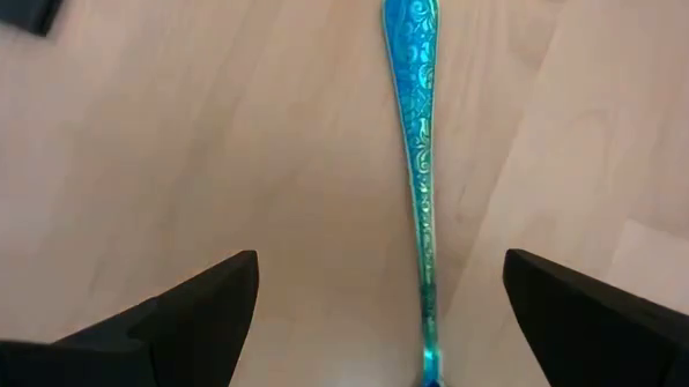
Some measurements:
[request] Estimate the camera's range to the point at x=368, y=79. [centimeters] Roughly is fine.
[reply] Approx. 13 cm
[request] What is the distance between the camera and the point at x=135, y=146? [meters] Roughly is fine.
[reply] Approx. 0.13 m
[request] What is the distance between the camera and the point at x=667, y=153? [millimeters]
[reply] Approx. 129 mm
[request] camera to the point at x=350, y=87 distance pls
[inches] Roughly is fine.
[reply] Approx. 5 in
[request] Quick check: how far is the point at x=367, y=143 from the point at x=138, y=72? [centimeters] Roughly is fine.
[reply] Approx. 9 cm
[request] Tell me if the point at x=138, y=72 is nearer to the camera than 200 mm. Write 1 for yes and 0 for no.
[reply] 1
